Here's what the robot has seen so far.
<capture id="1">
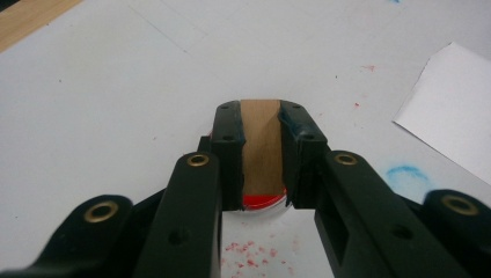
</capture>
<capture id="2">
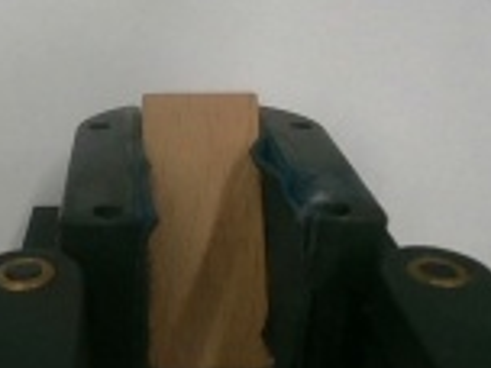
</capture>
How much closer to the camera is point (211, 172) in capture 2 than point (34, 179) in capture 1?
11.3 cm
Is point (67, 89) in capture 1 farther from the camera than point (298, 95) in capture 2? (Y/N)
Y
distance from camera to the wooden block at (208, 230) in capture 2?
9.7 cm
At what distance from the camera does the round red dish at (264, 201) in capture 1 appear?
17.9 cm
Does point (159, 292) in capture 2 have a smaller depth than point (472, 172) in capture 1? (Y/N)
Y
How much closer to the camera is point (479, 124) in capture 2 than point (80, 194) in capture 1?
8.3 cm
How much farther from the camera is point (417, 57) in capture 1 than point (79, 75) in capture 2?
12.2 cm
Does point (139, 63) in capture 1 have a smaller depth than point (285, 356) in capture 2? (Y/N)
N
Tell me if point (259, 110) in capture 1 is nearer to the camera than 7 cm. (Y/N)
N
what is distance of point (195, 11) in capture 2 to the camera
12.0 cm
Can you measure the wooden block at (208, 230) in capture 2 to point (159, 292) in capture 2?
1.1 cm
